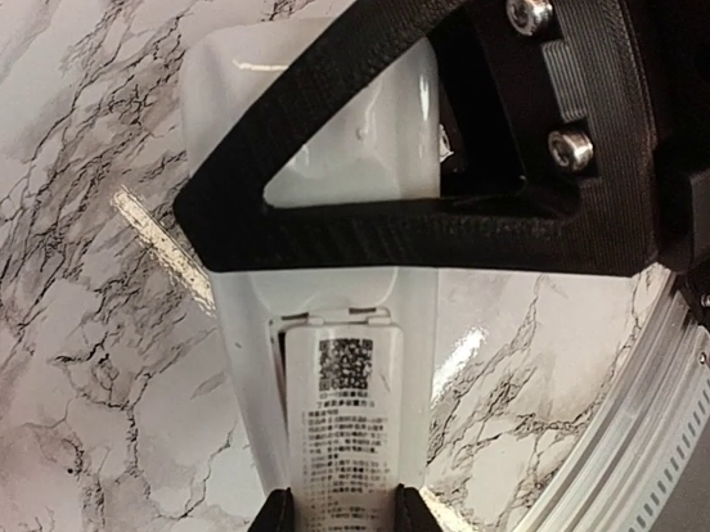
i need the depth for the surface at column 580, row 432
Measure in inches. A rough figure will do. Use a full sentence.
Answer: The estimated depth of the surface at column 580, row 432 from the camera is 9 in.
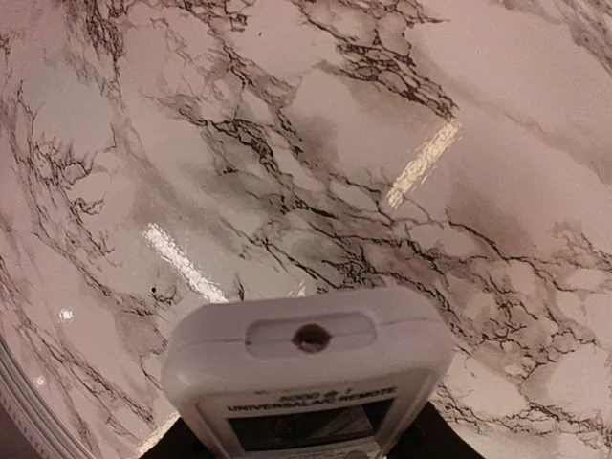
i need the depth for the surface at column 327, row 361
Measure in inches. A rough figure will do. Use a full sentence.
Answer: The estimated depth of the surface at column 327, row 361 from the camera is 2 in.
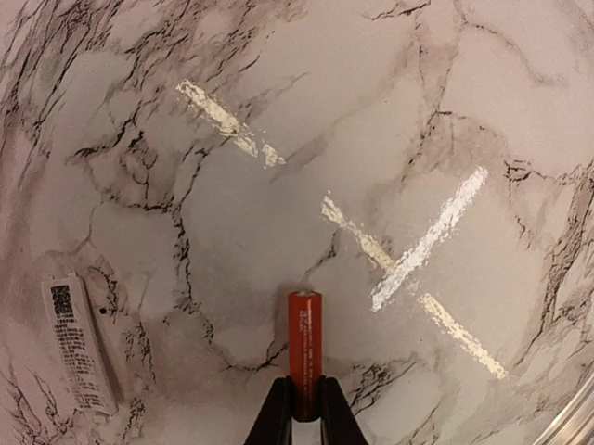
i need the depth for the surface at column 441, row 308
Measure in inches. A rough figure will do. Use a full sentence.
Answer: The estimated depth of the surface at column 441, row 308 from the camera is 4 in.
